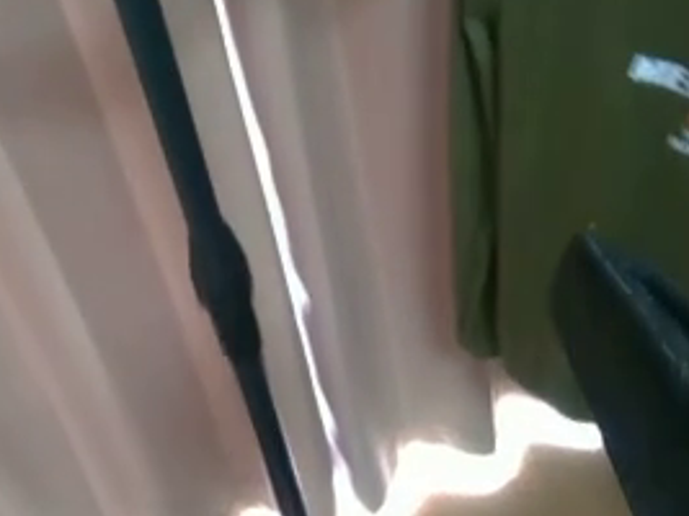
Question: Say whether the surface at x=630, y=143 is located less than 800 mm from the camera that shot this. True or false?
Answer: True.

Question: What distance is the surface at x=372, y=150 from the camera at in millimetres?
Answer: Roughly 765 mm.

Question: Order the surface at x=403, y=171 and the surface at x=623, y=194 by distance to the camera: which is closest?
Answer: The surface at x=623, y=194.

